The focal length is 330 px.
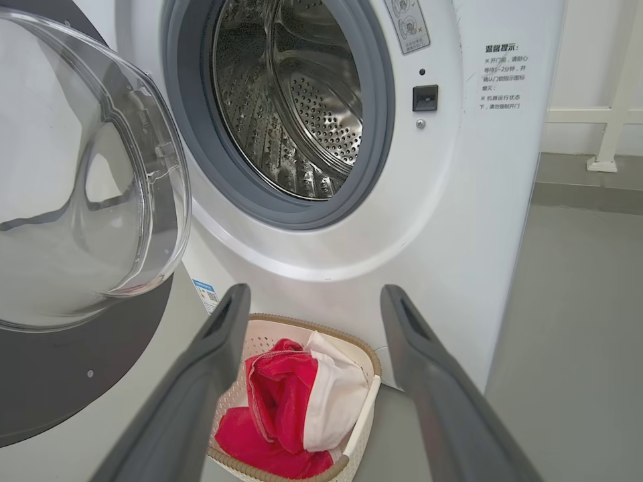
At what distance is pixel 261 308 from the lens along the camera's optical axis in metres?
0.64

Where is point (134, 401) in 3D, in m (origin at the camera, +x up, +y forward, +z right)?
(-0.329, 0.631, -0.386)

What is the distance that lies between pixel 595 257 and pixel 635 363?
347mm

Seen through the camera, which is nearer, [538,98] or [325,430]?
[538,98]

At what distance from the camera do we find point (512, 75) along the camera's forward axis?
27.1cm

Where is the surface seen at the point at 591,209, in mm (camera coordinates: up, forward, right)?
(93, 1007, 795)

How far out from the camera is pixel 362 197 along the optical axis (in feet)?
1.39

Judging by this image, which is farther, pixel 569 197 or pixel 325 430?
pixel 569 197

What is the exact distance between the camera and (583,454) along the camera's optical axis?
0.45 m

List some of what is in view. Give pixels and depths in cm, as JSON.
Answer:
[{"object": "white railing", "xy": [619, 117], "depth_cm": 96.1}, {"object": "basket", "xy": [364, 428], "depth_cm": 40.0}]

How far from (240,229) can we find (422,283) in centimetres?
31.7

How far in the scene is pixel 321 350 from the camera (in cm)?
52.6

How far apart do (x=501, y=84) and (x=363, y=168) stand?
156 millimetres

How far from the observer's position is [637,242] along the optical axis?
867 millimetres

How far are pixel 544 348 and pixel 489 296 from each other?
1.192ft

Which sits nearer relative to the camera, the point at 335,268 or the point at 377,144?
the point at 377,144

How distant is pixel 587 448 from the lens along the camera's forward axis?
45.8 cm

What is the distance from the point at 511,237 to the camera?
1.092 feet
